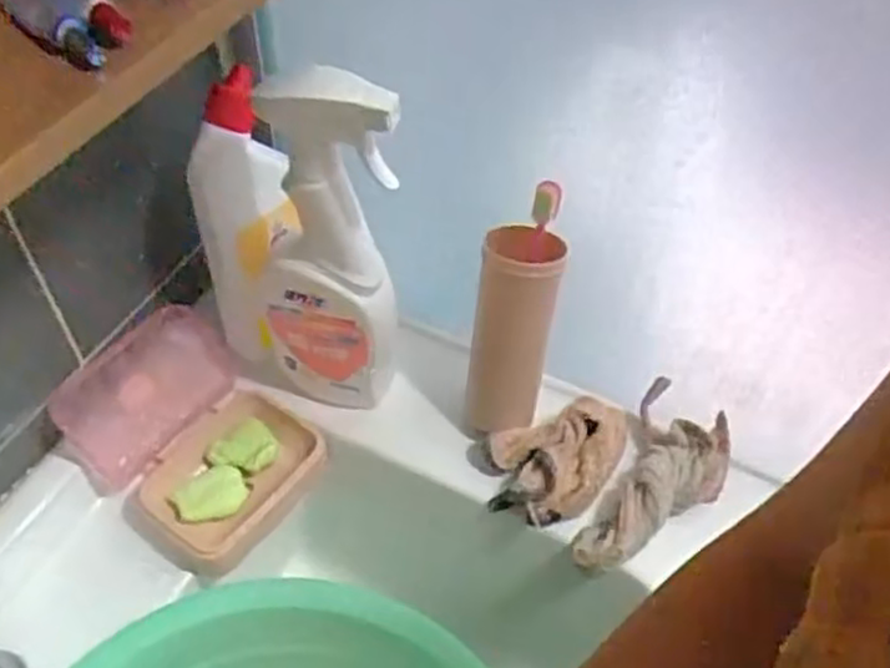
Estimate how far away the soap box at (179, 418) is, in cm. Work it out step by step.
Edge pixels: (103, 352), (273, 528)
Physical size ≈ 17.4 cm
Apparent size = √((273 - 103)² + (528 - 352)²) = 245 px
Focal length ≈ 850 px
Distance = focal length × physical size / apparent size = 850 × 17.4 / 245 = 60.4 cm
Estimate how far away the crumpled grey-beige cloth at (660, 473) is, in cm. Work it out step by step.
Edge pixels: (671, 380), (578, 565)
Physical size ≈ 14.9 cm
Apparent size = √((671 - 578)² + (565 - 380)²) = 207 px
Distance = focal length × physical size / apparent size = 850 × 14.9 / 207 = 61.2 cm
